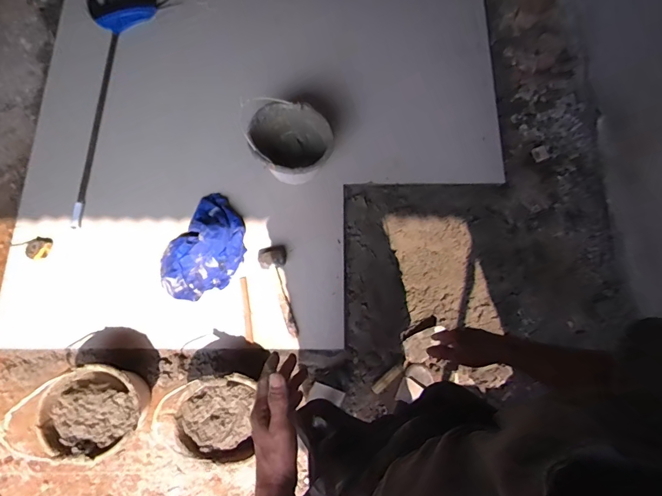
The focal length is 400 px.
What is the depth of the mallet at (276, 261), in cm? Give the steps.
Edge pixels: (280, 244), (293, 337)
True size ≈ 32.5 cm
Size in pixels = sqrt((293 - 280)^2 + (337 - 244)^2) = 94 px
Distance = focal length * true size / size in pixels = 400 * 32.5 / 94 = 138.3 cm
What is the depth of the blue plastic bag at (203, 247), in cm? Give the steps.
Edge pixels: (237, 210), (173, 298)
True size ≈ 38.2 cm
Size in pixels = sqrt((237 - 173)^2 + (298 - 210)^2) = 109 px
Distance = focal length * true size / size in pixels = 400 * 38.2 / 109 = 140.2 cm
